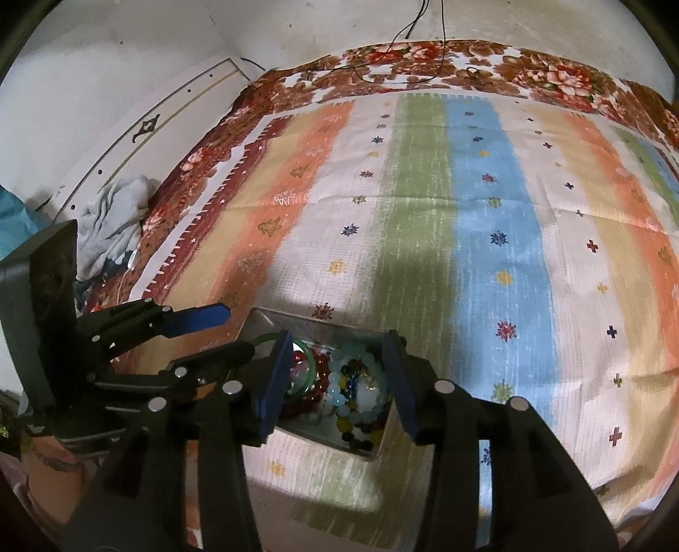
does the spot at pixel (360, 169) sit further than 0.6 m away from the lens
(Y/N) N.
